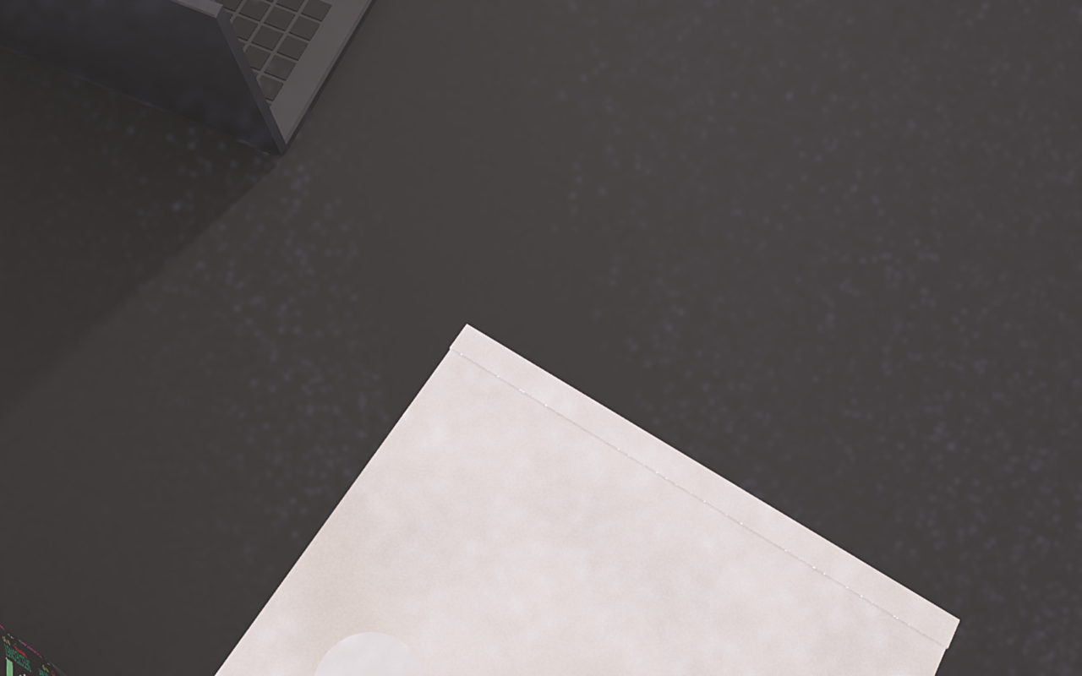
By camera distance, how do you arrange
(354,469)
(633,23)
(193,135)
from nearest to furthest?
(354,469) → (193,135) → (633,23)

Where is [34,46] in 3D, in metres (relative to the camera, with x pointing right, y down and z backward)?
(-0.329, -0.189, -0.771)

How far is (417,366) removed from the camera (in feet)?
2.434

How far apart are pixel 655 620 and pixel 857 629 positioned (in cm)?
7.5

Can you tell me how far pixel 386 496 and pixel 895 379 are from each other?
0.455 metres

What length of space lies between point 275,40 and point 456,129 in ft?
0.458

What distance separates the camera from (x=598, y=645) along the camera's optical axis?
41.7 centimetres

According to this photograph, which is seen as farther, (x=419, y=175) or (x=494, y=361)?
(x=419, y=175)

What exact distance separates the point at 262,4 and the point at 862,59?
0.443m

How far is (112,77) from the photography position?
0.768 meters

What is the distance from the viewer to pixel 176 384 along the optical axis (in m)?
0.717

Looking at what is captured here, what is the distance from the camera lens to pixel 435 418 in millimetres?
446

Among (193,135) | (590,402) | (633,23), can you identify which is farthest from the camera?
(633,23)

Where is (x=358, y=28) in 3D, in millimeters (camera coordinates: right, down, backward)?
(-130, -220, -845)

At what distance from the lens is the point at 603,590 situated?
425 millimetres

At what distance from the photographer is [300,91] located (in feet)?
2.642

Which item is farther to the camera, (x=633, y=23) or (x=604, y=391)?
(x=633, y=23)

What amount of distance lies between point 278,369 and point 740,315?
0.301m

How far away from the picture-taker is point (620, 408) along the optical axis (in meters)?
0.747

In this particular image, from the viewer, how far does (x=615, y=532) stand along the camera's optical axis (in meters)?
0.435

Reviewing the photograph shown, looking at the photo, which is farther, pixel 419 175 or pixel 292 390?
pixel 419 175

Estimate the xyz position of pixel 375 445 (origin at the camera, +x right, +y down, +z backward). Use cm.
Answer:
(-10.0, 6.5, -71.6)

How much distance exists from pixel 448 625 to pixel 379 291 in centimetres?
37.8
